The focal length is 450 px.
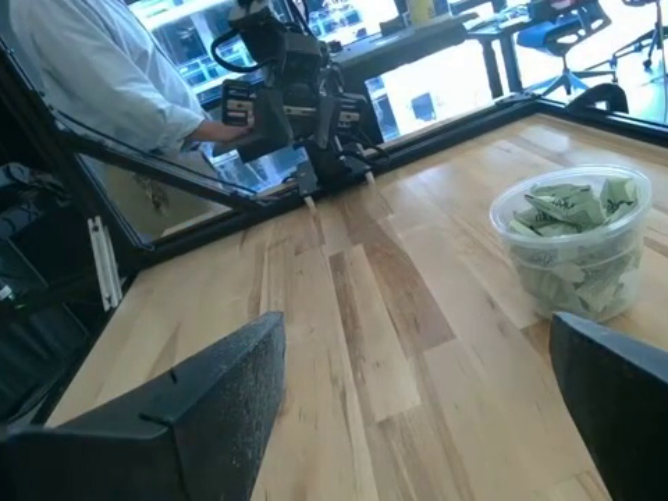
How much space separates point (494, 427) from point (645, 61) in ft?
9.387

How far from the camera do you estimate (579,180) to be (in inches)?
12.45

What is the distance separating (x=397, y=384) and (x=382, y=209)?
0.337m

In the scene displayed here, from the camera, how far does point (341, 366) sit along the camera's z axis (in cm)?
37.6

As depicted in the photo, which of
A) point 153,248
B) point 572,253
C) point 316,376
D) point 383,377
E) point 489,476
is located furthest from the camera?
point 153,248

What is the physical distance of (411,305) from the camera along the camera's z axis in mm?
411

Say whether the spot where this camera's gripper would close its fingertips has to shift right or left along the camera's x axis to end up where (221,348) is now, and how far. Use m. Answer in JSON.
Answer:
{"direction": "left", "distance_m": 0.043}

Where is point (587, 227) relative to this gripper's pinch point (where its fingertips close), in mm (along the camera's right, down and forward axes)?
(141, -34, 169)

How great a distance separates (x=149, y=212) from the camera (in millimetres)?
776

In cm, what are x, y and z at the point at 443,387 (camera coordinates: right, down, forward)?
(7.8, 9.7, 31.4)

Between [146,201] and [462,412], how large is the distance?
2.123ft

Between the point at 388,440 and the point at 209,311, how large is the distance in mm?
326

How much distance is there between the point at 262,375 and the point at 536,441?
225 millimetres

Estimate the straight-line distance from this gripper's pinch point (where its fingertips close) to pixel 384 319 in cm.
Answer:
30.6

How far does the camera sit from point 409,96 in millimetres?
2225

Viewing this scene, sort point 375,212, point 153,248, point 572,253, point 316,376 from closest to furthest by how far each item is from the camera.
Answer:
point 572,253, point 316,376, point 375,212, point 153,248

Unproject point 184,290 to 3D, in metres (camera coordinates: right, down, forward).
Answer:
(-0.203, 0.055, 0.646)

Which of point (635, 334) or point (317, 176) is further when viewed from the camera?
point (317, 176)

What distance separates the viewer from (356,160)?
765mm

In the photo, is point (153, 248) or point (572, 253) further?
point (153, 248)

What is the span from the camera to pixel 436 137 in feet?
2.586

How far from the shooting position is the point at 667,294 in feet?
0.990

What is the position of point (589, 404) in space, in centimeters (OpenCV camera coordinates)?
(5.1, 3.1, 8.5)

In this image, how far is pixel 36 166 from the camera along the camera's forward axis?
2.445ft

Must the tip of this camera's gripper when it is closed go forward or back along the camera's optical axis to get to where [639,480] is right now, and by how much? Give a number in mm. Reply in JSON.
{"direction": "back", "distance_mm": 37}

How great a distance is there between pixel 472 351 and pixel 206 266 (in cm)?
46.2

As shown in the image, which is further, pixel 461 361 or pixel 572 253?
pixel 461 361
